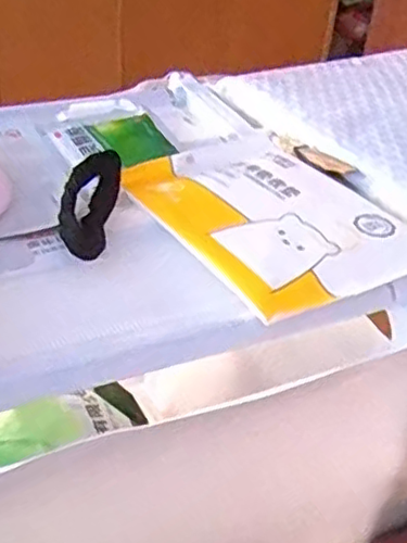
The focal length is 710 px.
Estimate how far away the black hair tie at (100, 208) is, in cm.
32.7
